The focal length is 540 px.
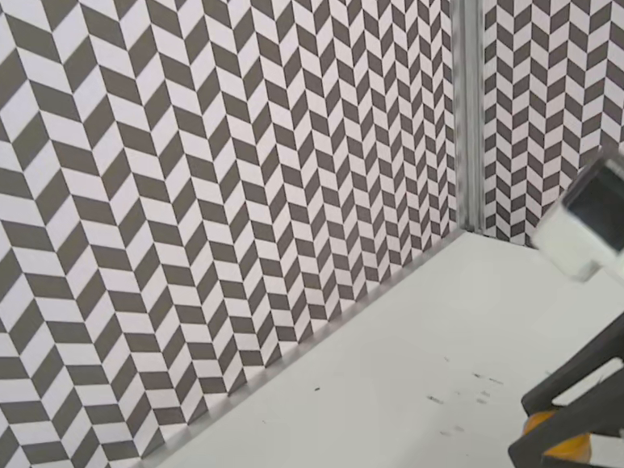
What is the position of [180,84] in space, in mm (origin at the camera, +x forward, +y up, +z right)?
(456, 113, -102)

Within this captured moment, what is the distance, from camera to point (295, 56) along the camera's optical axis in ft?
1.729

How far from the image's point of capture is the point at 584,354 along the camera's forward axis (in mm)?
269

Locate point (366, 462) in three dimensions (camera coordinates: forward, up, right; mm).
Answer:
(450, -182, 49)

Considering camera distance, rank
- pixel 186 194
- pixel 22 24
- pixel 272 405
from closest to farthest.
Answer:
pixel 22 24 < pixel 186 194 < pixel 272 405

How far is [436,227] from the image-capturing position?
75.9 cm

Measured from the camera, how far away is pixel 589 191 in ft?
0.679

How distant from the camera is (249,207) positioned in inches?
20.88

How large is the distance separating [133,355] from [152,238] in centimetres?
9.8

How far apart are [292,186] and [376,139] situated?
133mm

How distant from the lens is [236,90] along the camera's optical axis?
492 mm

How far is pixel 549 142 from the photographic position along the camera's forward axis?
679 mm

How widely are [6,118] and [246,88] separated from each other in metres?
0.193

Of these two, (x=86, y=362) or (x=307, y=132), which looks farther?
(x=307, y=132)

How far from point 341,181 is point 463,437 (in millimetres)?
284

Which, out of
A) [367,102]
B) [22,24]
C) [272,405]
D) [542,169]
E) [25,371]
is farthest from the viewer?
[542,169]

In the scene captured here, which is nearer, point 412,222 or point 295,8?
point 295,8

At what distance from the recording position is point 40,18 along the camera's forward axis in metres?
0.381

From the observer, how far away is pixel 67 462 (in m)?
0.463

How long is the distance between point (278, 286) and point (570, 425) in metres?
0.375

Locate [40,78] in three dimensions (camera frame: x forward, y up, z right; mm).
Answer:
(389, 97, -180)

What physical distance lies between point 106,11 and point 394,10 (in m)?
0.323

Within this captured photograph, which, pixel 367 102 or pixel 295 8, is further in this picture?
pixel 367 102
